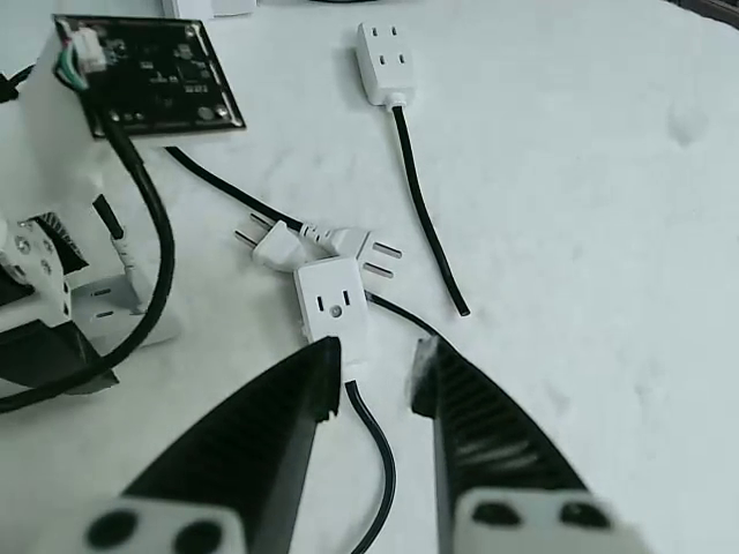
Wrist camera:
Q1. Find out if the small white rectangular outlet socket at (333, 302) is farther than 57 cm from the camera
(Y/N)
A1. N

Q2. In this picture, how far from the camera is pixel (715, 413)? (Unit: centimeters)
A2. 26.6

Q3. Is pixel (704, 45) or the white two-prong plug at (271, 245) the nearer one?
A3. white two-prong plug at (271, 245)

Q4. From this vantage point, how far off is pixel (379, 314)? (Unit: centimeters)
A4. 26.2

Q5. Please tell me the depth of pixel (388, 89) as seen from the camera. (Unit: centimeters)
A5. 29.7

